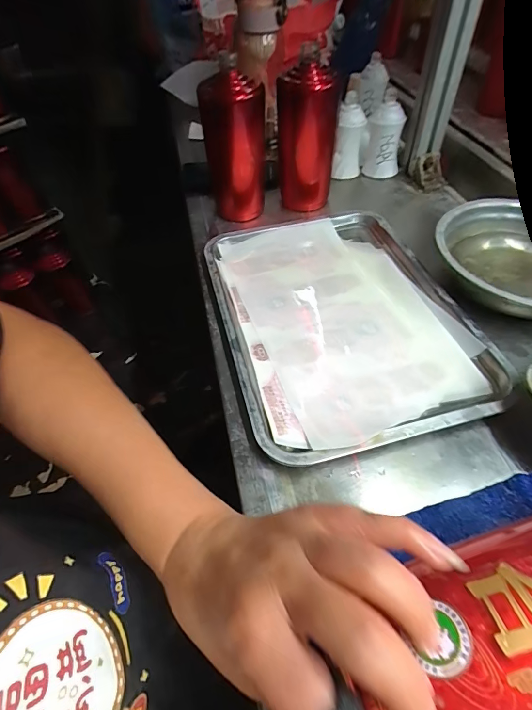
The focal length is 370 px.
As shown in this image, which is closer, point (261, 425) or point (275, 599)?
point (275, 599)

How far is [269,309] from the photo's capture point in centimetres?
44.0

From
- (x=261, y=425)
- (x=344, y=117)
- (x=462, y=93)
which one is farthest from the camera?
(x=462, y=93)

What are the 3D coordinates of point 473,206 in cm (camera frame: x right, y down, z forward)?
(27.0, -19.3, 48.6)

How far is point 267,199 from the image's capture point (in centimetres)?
63.4

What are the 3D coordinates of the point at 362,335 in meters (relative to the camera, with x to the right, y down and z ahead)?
(0.107, -0.021, 0.415)

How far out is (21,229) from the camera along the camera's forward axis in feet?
3.013

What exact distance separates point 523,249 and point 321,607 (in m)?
0.527

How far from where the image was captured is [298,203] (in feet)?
1.988

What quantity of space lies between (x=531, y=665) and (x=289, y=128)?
0.586m

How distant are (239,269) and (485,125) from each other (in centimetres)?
66.5

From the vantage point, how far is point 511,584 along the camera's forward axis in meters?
0.165

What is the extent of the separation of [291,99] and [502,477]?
0.493m

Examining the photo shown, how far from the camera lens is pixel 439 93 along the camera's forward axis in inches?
21.89

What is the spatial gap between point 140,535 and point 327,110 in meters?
0.558

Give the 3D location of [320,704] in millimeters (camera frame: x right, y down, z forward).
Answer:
(19, 123, 132)

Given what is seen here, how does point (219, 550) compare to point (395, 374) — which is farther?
point (395, 374)

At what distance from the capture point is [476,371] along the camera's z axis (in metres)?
0.375

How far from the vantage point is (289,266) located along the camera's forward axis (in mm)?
496

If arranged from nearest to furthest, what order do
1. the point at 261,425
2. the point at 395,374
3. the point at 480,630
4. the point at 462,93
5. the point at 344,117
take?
1. the point at 480,630
2. the point at 261,425
3. the point at 395,374
4. the point at 344,117
5. the point at 462,93

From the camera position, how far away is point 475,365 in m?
0.380

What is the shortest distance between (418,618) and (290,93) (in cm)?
56.1

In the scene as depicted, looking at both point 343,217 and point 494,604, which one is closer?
point 494,604
